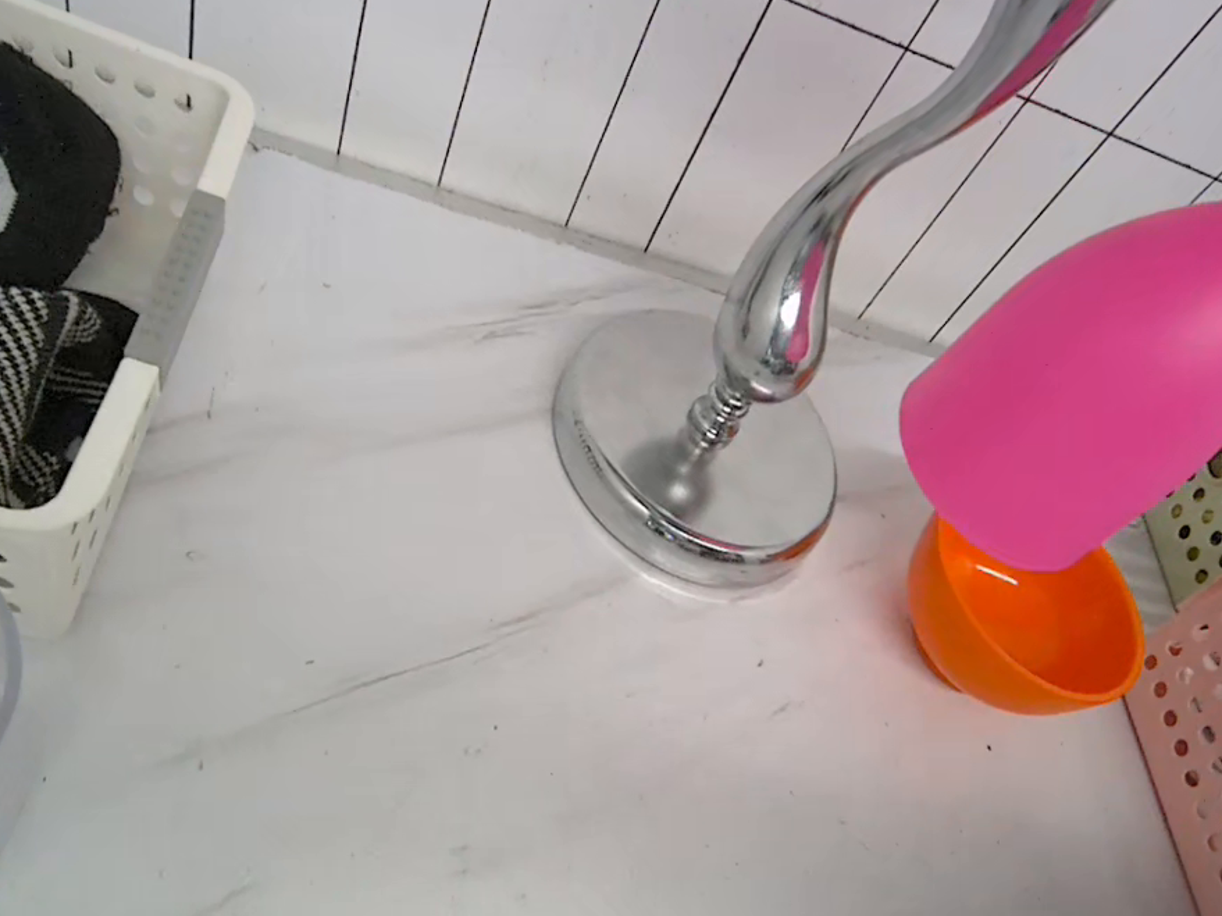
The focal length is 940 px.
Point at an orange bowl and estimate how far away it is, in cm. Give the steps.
Pixel: (1078, 640)
Edges: (909, 601), (1143, 648)
Size in the image = √((1143 - 909)² + (648 - 601)²) = 239 px
True size ≈ 11.3 cm
Depth = focal length · true size / size in the image = 940 · 11.3 / 239 = 44.4 cm
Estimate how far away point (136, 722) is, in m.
0.315
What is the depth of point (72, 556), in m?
0.277
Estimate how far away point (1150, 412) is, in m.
0.262
